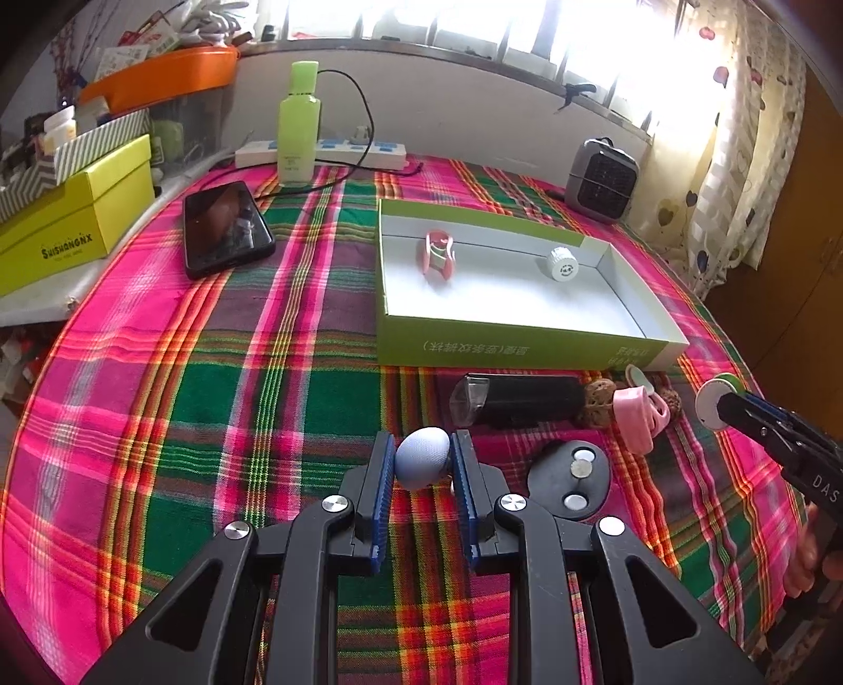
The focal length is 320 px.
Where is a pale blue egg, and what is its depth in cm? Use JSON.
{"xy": [422, 465], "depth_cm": 11.0}
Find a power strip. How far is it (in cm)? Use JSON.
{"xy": [322, 153], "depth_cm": 37.4}
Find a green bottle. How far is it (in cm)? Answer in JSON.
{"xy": [299, 127], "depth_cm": 26.9}
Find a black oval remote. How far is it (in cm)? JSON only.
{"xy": [572, 480], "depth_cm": 12.9}
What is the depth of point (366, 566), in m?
0.062
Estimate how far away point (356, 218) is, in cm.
27.8
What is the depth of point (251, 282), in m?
0.200
